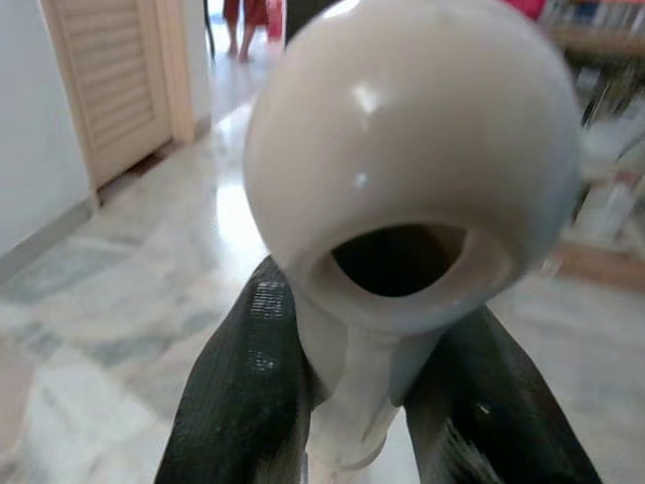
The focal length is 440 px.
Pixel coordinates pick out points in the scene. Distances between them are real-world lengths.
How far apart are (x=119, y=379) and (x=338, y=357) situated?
107.7 cm

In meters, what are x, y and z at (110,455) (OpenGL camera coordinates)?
(-0.423, -0.426, -0.864)

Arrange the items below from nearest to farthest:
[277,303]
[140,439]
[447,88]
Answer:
[447,88] < [277,303] < [140,439]

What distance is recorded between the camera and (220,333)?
65mm

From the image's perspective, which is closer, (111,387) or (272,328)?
(272,328)

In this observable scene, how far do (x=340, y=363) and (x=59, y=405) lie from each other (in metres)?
1.091

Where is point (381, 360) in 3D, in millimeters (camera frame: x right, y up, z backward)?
(8, -17, -62)

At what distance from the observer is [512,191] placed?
5.1 cm

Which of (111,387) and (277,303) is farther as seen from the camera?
(111,387)

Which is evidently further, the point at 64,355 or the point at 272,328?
the point at 64,355

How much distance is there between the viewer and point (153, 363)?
102.8cm

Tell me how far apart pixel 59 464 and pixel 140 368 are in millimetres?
235

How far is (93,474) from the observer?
2.750 ft

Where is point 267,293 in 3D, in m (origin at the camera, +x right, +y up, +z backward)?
(-0.009, -0.008, -0.070)

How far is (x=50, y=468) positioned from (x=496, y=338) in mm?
1045

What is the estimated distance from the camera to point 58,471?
33.05 inches

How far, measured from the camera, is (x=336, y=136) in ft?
0.164

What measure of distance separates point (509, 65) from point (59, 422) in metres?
1.103

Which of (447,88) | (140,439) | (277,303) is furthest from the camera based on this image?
(140,439)

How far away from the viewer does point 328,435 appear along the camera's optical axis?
90 mm

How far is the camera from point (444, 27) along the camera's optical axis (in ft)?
0.159

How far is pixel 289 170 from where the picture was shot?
0.054m
